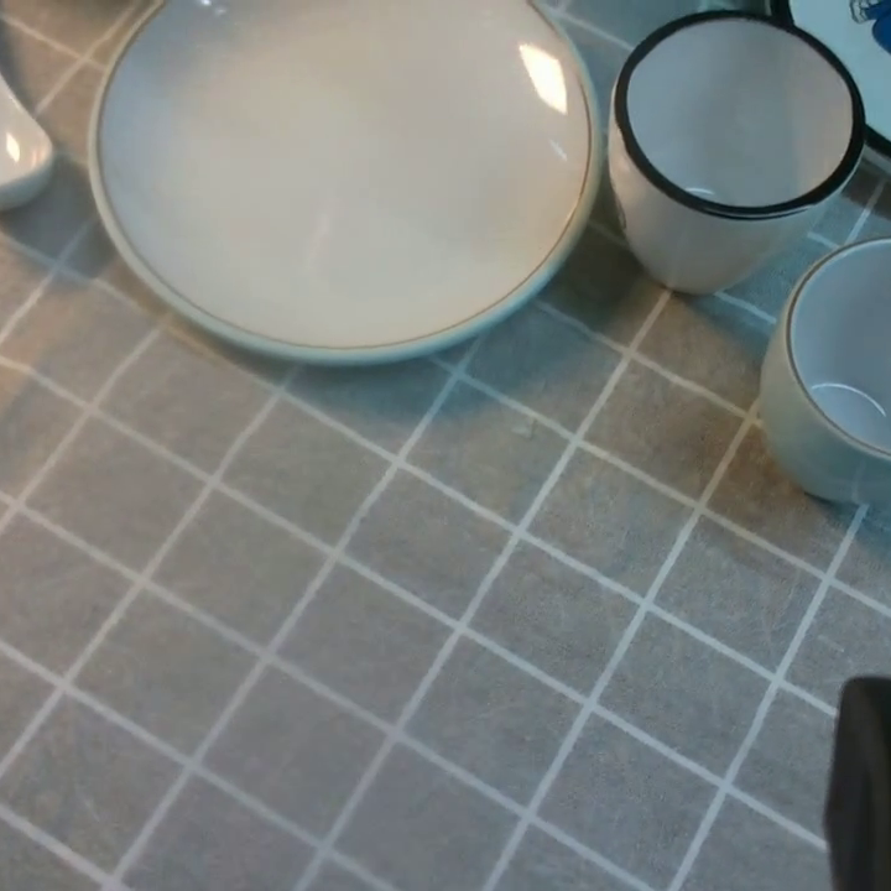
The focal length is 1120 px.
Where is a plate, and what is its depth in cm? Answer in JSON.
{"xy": [348, 165], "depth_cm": 41.0}
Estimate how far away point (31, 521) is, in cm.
36.9
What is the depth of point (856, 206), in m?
0.427
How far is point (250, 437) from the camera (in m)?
0.381
